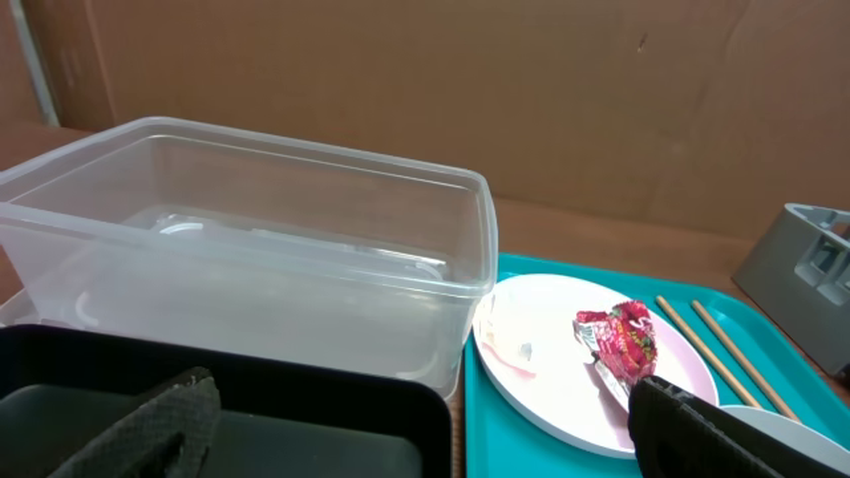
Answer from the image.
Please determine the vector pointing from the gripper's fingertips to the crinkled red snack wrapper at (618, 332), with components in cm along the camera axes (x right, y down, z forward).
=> (15.2, 3.9, 24.6)
